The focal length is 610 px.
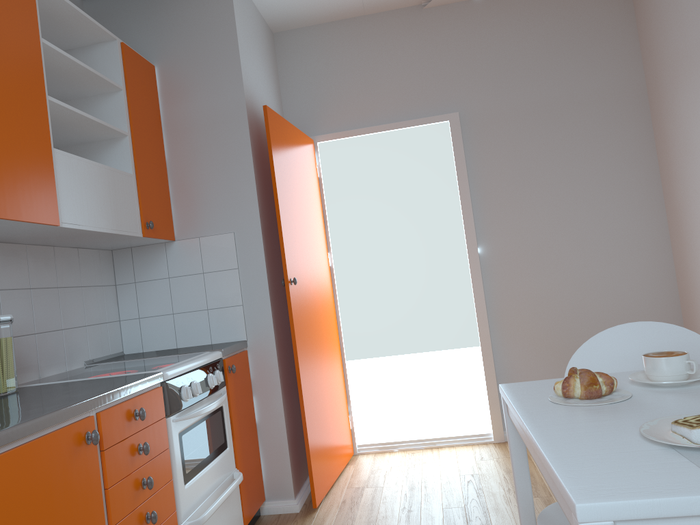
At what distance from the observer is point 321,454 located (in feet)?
10.3

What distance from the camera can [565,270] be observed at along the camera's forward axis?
12.1 feet

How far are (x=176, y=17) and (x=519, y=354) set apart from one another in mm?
2757

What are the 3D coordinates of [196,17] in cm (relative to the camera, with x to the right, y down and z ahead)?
(-70, -124, 314)

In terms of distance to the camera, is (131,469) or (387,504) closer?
(131,469)

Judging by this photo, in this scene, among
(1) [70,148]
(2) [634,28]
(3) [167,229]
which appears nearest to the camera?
(1) [70,148]

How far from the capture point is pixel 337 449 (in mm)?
3455

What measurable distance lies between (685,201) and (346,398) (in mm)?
2259

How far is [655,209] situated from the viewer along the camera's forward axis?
363 centimetres

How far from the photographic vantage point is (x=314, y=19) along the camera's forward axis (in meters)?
3.90

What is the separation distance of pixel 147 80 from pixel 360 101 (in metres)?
1.42

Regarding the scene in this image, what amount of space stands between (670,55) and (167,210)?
280 centimetres

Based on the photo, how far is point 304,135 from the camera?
370cm

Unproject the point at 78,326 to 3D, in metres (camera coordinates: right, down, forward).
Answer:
(-1.17, 0.33, 2.79)

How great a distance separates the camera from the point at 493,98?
12.4ft

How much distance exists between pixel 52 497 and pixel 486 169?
3.07 meters

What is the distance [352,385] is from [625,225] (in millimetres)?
9846

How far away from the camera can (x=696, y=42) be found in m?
2.97

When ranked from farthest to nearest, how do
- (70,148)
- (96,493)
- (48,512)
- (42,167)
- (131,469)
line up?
(70,148) > (42,167) > (131,469) > (96,493) > (48,512)

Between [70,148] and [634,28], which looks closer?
[70,148]

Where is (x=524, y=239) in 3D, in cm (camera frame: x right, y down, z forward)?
(119, -10, 374)

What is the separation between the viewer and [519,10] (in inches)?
149

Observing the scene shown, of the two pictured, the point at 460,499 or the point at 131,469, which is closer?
the point at 131,469
